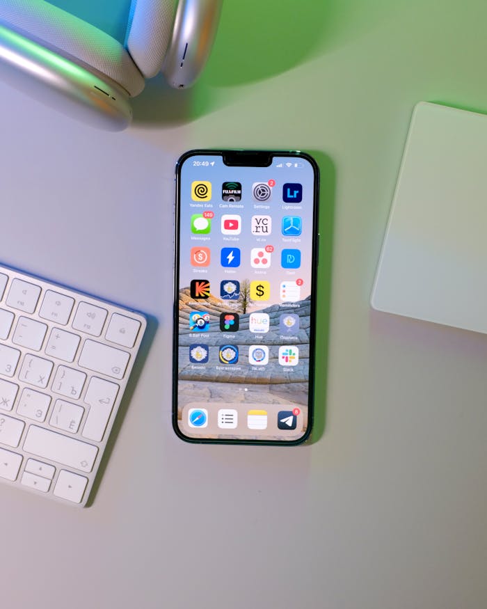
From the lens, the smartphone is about 46.4 cm away.
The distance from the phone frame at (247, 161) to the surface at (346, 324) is 10.6 cm.
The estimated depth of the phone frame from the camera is 45.7 cm.
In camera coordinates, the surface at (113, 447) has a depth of 47.0 cm.
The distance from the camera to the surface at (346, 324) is 46.7 cm.
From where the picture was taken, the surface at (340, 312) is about 46.6 cm away.
